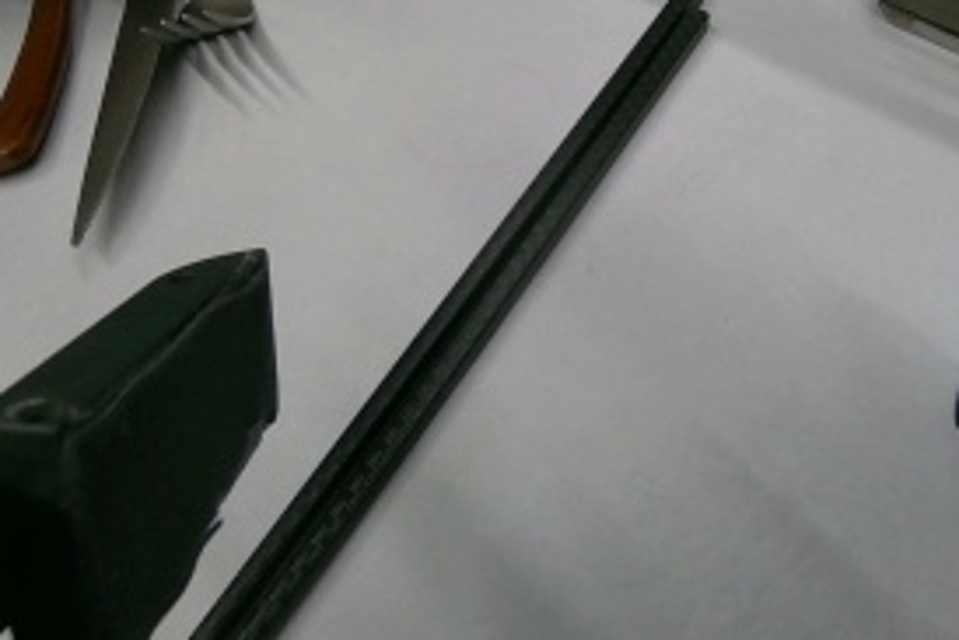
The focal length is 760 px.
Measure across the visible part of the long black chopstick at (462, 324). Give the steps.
True size ~ 1.2 cm
Endpoints: (437, 306), (485, 342)
Size in pixels = sqrt((485 - 437)**2 + (342 - 306)**2) = 60 px
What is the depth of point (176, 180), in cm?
18.7
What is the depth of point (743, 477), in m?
0.13
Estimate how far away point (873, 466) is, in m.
0.12
